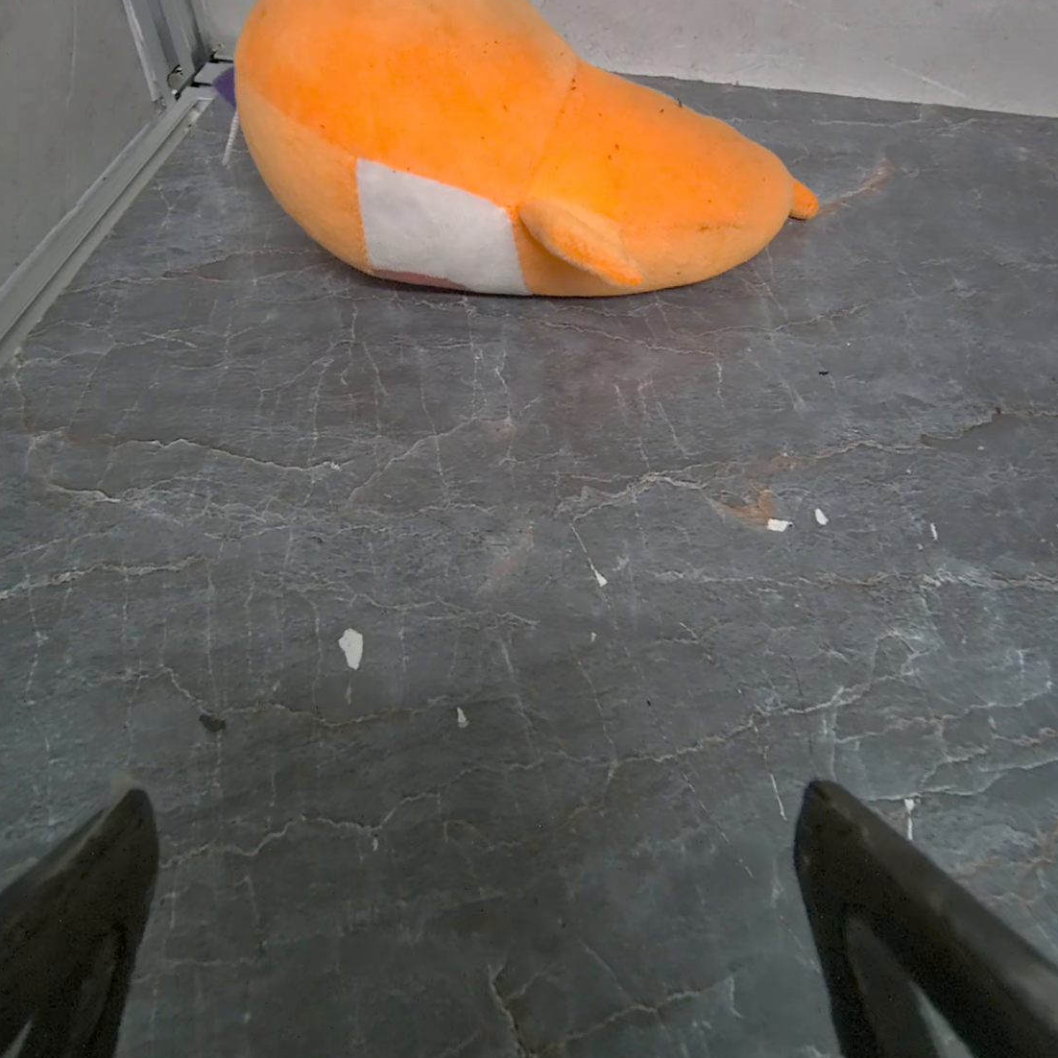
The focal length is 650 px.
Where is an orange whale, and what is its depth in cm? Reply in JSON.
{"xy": [487, 117], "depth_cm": 19.3}
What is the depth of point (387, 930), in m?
0.137
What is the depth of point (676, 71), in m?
0.386
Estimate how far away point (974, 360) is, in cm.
23.8
